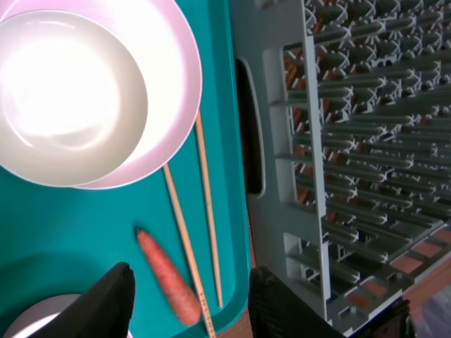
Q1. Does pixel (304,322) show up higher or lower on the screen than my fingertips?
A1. Lower

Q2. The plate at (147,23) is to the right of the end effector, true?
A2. No

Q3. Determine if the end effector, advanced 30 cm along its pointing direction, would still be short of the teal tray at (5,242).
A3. No

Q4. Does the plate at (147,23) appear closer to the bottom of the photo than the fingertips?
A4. No

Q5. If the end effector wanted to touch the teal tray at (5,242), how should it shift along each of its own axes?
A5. 15.5 cm to the left, then 9.3 cm down, then 12.8 cm forward

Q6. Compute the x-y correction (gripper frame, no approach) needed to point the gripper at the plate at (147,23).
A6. 4.0 cm to the left, then 7.0 cm up

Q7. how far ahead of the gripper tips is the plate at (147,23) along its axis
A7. Approx. 22.8 cm

